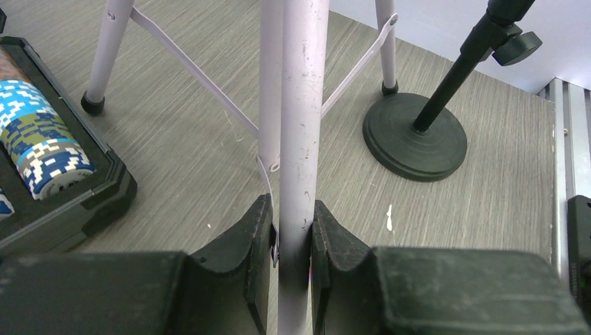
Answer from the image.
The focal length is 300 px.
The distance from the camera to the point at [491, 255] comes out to 3.4 cm.
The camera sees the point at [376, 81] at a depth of 38.4 cm.
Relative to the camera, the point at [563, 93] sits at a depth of 41.7 cm.
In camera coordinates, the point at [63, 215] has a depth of 19.5 cm.
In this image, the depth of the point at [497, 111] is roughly 38.2 cm.
